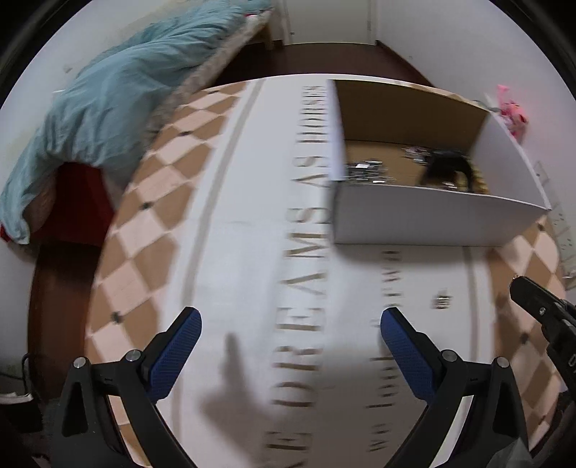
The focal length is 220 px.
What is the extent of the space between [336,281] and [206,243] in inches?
4.23

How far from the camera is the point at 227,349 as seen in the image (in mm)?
137

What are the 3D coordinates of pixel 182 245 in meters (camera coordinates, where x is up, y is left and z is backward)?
(-0.001, 0.092, -0.175)

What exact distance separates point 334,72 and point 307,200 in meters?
1.486

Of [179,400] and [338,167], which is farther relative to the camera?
[179,400]

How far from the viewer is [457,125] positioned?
0.493ft

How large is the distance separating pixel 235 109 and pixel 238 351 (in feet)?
0.943

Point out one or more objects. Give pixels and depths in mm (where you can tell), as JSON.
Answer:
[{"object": "open white cardboard box", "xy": [432, 219], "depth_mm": 114}, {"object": "blue blanket", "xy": [108, 108]}]

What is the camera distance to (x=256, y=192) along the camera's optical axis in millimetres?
188

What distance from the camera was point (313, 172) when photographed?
0.190 metres

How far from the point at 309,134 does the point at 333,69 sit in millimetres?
1458

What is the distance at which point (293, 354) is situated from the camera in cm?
13.2

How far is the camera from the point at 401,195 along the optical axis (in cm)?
9.7

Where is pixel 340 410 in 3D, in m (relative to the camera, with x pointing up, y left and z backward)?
(-0.108, -0.033, -0.112)

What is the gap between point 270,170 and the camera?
7.75 inches

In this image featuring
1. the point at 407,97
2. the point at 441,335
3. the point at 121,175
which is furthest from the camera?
the point at 121,175

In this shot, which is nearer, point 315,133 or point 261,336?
point 261,336

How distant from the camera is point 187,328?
9.3 centimetres
